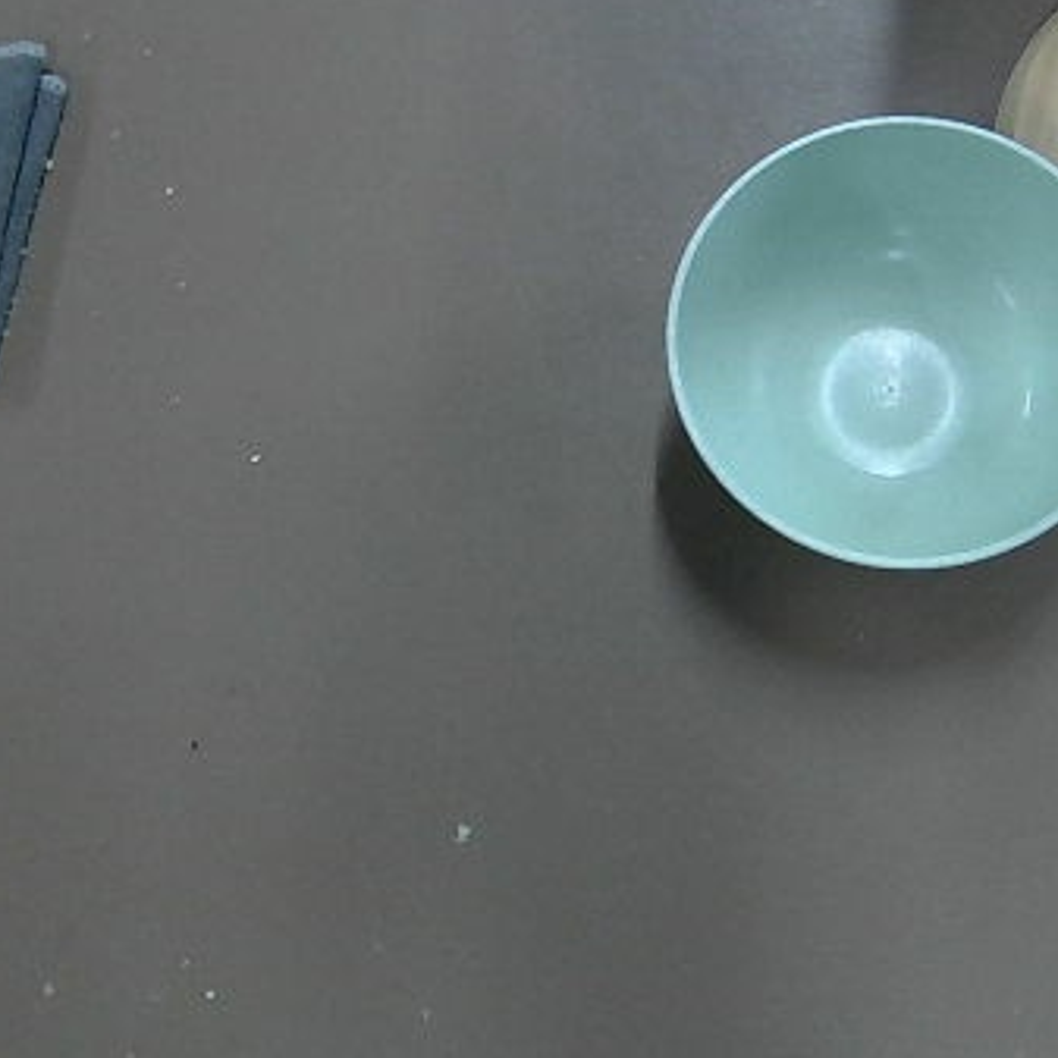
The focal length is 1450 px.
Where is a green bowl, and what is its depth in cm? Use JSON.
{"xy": [908, 321], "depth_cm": 45.7}
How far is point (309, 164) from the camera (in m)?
0.499
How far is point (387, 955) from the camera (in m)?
0.435
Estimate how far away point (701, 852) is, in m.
0.436
